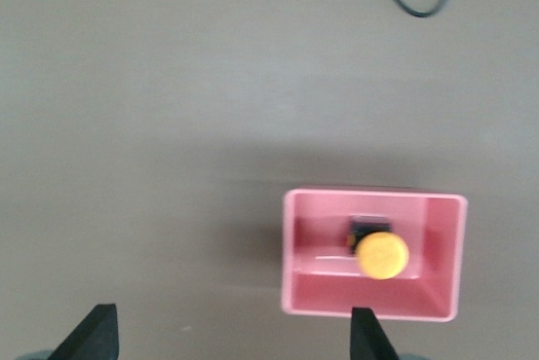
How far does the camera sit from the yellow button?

About 31.8cm.

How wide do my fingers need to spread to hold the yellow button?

About 4.1cm.

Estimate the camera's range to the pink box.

About 39.3cm.

